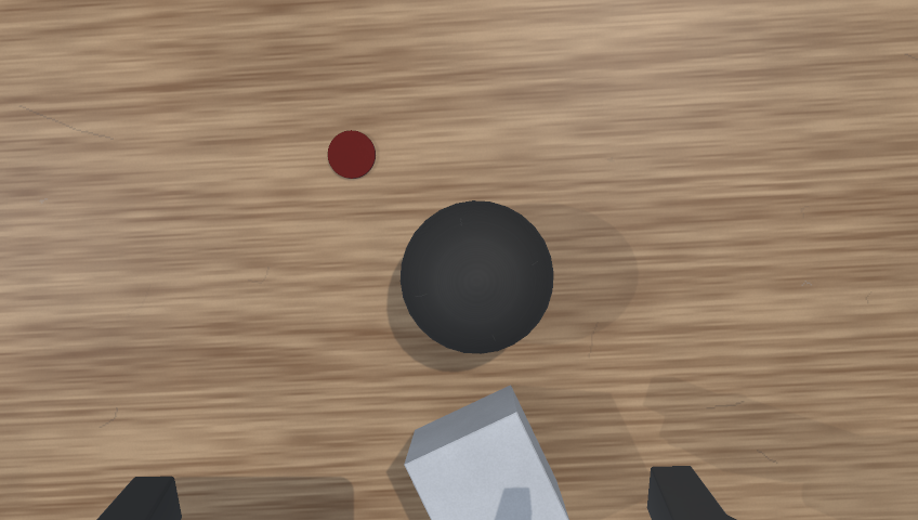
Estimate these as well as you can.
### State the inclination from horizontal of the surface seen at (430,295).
About 36 deg

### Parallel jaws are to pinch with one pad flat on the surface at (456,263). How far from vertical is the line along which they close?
About 21 deg

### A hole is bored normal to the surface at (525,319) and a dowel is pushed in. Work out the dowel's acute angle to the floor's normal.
About 52 deg

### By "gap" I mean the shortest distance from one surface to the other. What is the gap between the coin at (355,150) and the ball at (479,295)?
About 0.04 m

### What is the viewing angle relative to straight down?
About 3 deg

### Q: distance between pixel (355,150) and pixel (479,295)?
About 0.09 m

